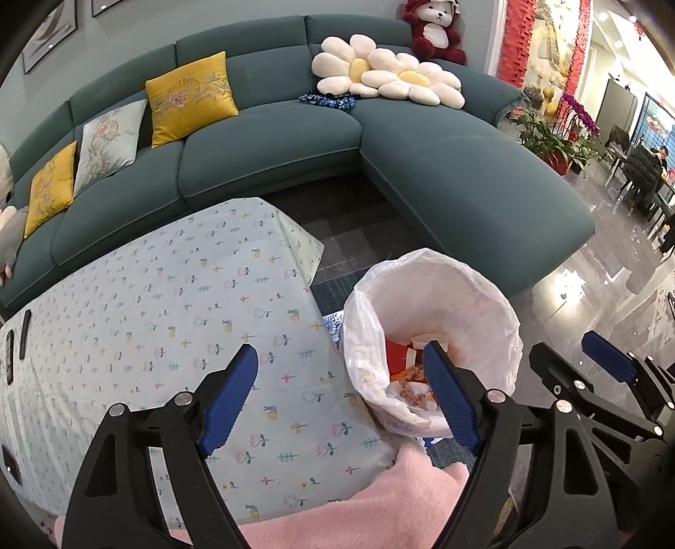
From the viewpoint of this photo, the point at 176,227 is 46.7 cm away.
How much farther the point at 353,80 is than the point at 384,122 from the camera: 24.1 cm.
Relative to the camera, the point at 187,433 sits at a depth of 5.9 cm.
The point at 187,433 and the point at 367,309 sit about 26.4 cm from each other.
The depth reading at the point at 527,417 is 6.4 cm.
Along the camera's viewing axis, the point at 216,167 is 75.8 cm out.
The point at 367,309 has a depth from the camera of 31.1 cm.
